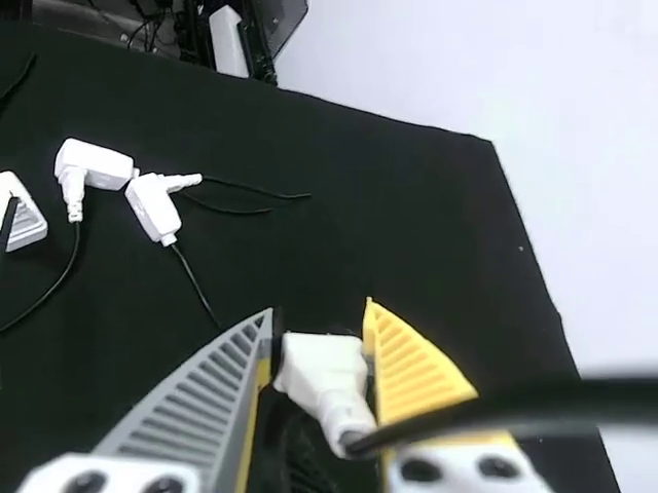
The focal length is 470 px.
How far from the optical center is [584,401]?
48 millimetres

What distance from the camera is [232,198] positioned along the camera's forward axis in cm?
41.2

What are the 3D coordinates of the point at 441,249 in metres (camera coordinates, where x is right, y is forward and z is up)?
(0.138, 0.524, -0.009)

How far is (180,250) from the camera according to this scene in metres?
0.374

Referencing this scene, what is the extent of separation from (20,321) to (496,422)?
32.8 cm

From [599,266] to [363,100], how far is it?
0.544 meters

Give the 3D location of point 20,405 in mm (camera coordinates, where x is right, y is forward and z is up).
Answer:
(-186, 292, -103)

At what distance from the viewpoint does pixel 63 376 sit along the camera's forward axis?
30.8 cm

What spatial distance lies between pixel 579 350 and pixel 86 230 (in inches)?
24.23

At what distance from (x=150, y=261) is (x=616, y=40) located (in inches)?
24.62

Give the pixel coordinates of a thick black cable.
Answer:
[515,403]

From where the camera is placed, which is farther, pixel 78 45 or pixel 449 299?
pixel 449 299

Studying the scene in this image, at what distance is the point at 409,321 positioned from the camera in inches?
18.39

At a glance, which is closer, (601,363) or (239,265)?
(239,265)

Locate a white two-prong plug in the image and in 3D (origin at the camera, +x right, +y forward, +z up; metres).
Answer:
(324, 385), at (0.001, 0.106, -0.033)

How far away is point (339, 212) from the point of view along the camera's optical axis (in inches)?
18.42

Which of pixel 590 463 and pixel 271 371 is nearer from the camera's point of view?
pixel 271 371

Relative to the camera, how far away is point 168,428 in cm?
8.3

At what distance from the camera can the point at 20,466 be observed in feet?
0.925
